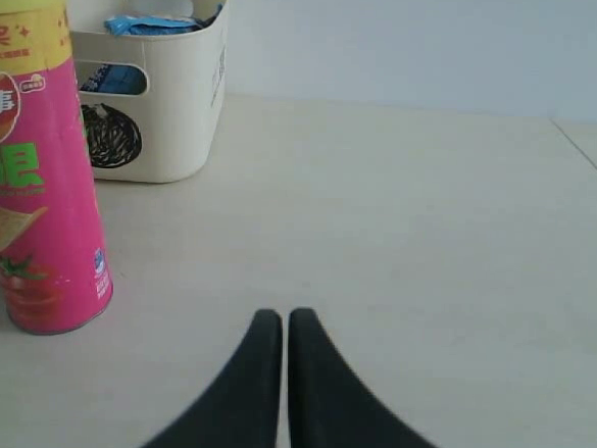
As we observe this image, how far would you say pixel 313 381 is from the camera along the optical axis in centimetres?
8.5

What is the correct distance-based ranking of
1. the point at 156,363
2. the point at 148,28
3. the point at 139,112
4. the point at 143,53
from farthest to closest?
the point at 148,28, the point at 139,112, the point at 143,53, the point at 156,363

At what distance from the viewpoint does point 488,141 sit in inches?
23.75

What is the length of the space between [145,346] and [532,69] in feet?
1.831

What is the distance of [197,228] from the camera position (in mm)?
427

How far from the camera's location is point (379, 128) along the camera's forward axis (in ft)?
1.999

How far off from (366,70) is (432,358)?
406 millimetres

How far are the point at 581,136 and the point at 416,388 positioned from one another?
0.470 meters

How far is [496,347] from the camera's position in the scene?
353 millimetres

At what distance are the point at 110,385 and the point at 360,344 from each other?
0.160 metres

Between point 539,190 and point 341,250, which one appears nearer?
point 341,250

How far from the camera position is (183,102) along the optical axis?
416 millimetres

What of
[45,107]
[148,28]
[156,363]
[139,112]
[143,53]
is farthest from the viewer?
[148,28]

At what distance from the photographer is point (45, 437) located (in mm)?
276

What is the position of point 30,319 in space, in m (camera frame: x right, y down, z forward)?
(-0.169, 0.060, 0.319)

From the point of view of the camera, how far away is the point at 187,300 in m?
0.362

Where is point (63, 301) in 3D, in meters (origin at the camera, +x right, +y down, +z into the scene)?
(-0.146, 0.048, 0.315)

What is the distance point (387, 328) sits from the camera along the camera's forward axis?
0.357 metres

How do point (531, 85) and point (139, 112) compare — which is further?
point (531, 85)

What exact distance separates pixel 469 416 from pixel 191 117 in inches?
12.13

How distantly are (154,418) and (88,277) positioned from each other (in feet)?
0.314

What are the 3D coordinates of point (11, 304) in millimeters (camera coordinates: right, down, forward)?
(-178, 50, 314)

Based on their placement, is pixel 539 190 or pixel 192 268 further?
pixel 539 190
